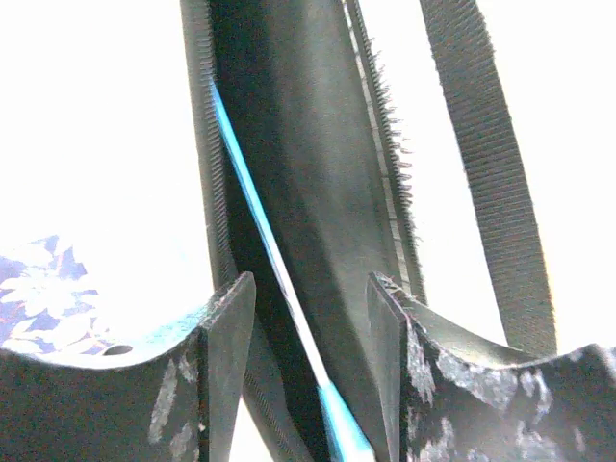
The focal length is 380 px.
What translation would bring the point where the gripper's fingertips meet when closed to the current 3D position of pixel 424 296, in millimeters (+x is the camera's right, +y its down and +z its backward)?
(52, 8, -18)

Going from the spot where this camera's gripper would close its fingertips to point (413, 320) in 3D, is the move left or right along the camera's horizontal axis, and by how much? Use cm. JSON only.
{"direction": "right", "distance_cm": 2.7}

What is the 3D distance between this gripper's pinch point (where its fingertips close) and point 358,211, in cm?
4.7

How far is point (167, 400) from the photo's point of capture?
0.064 m

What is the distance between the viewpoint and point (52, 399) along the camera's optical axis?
0.135 ft

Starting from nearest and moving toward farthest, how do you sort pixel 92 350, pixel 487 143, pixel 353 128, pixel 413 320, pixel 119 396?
pixel 119 396
pixel 413 320
pixel 487 143
pixel 353 128
pixel 92 350

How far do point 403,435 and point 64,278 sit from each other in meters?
0.560

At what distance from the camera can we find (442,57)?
12.9 cm

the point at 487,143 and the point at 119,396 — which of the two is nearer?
the point at 119,396

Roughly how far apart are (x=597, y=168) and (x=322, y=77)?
108mm

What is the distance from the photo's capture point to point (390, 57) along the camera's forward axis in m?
0.141

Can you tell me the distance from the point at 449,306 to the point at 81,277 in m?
0.535

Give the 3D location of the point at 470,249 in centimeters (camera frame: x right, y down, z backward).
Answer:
(6.1, 0.6, -14.6)

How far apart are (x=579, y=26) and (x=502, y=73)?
0.022 m

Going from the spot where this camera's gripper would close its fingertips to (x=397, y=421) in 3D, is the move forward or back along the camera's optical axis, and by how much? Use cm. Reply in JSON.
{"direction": "back", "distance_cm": 5.1}

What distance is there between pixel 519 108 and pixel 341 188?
0.080 metres

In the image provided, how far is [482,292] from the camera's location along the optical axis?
14.8cm

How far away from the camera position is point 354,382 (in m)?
0.206

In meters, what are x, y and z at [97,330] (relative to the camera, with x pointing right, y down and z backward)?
(-0.302, 0.135, -0.527)

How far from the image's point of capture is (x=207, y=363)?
0.284 ft

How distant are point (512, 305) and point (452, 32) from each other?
0.327 ft

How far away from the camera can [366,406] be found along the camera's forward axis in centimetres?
20.9

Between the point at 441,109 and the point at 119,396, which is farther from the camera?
the point at 441,109

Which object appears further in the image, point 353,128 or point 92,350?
point 92,350

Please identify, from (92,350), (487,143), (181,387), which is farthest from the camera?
(92,350)

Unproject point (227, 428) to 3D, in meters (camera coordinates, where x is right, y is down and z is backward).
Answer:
(-0.024, 0.055, -0.106)

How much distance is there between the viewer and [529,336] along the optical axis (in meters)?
0.140
